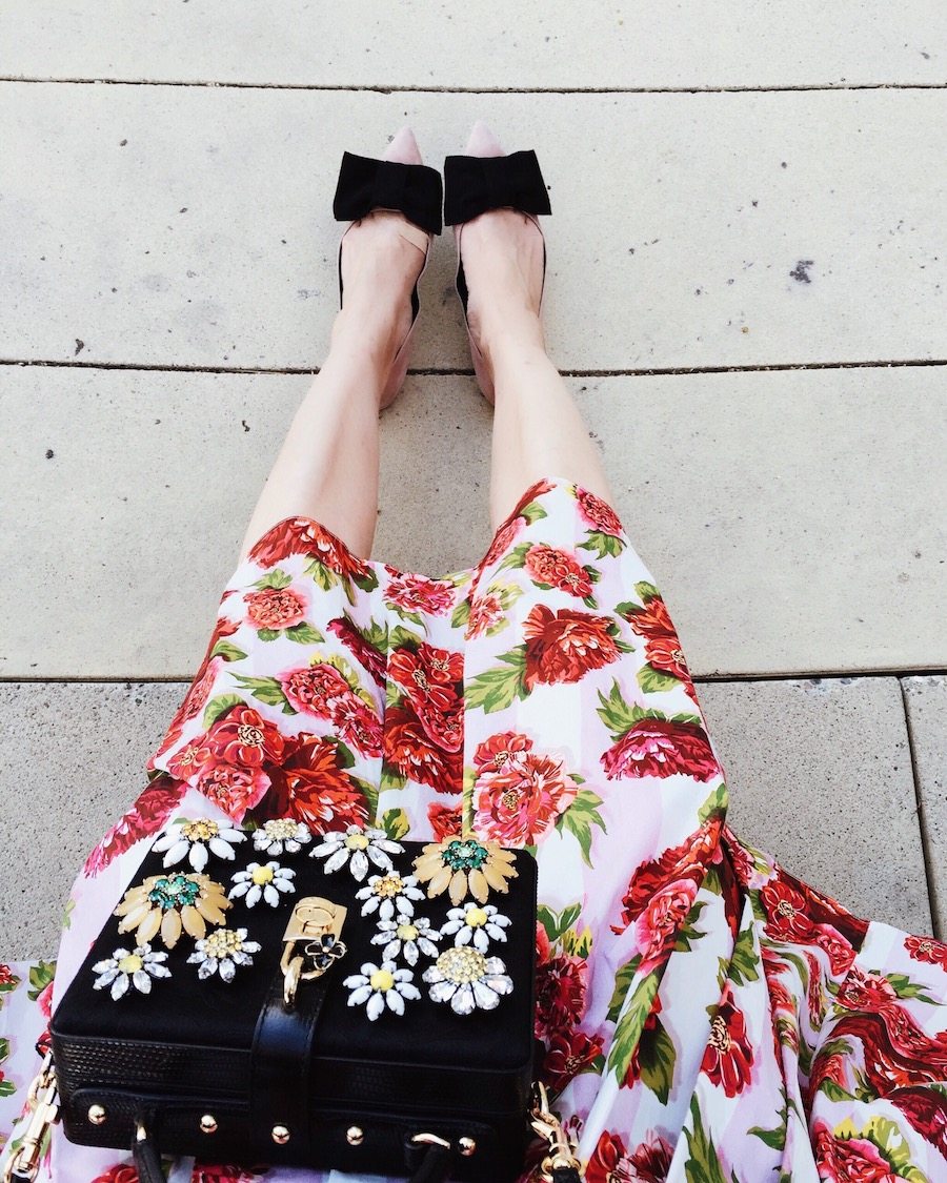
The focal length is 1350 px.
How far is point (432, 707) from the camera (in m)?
0.77
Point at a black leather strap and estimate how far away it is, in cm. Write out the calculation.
Position in the image: (285, 1065)
Edges: (274, 1160), (281, 971)
Apparent span = sqrt((281 - 274)^2 + (1160 - 971)^2) = 189 px
Actual span: about 8.1 cm
Depth = focal length * actual span / apparent span = 1350 * 8.1 / 189 = 57.9 cm
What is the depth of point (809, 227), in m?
1.11
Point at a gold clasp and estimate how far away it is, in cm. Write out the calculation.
Position in the image: (313, 940)
Edges: (286, 1004), (328, 899)
Apparent span = sqrt((328 - 286)^2 + (1004 - 899)^2) = 113 px
Actual span: about 5.0 cm
Depth = focal length * actual span / apparent span = 1350 * 5.0 / 113 = 59.7 cm
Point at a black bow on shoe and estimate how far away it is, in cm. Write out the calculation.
Position in the image: (388, 190)
Edges: (339, 182), (442, 199)
Apparent span = sqrt((442 - 339)^2 + (199 - 182)^2) = 104 px
Actual span: about 8.3 cm
Depth = focal length * actual span / apparent span = 1350 * 8.3 / 104 = 107.7 cm
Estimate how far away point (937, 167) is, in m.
1.14
